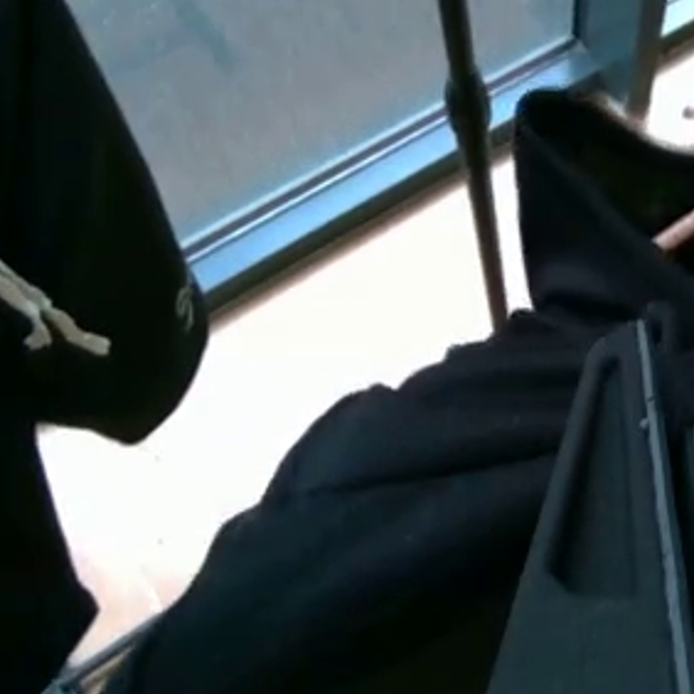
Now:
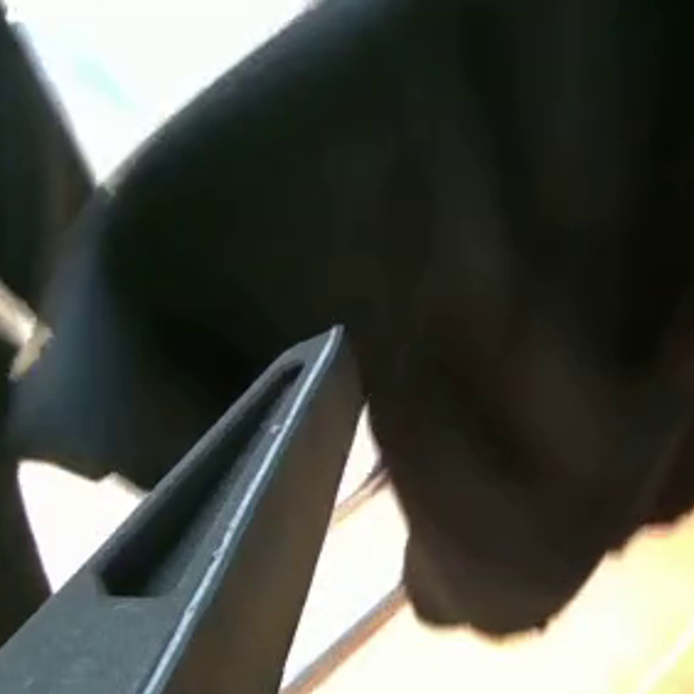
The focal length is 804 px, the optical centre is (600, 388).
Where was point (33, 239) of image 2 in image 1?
[59, 221]
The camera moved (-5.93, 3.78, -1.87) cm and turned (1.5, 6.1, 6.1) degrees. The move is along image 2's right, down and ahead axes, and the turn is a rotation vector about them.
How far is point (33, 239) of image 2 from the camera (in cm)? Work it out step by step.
In image 1: (59, 221)
Lens distortion: too large to triangulate
Depth: about 49.6 cm
